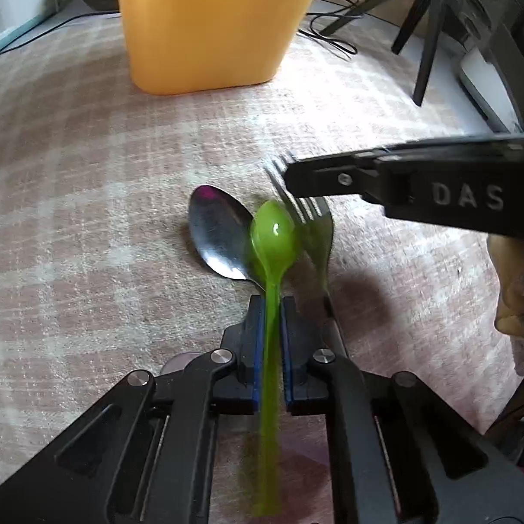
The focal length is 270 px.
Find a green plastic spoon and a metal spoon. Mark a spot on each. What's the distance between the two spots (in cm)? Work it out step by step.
Green plastic spoon: pixel (276, 243), depth ≈ 12.9 cm
Metal spoon: pixel (218, 220), depth ≈ 12.9 cm
Offset in the image plane ≈ 3.0 cm
Depth offset = 12.9 − 12.9 = 0.0 cm
Straight-line distance = √(offset in the image plane² + depth offset²) = √(3.0² + 0.0²) = 3.0 cm
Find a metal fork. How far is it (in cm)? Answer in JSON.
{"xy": [310, 214], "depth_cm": 15.0}
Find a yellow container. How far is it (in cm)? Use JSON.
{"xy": [202, 27], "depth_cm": 11.6}
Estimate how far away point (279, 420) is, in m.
0.111
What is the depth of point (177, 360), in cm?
10.9
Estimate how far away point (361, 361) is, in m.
0.132
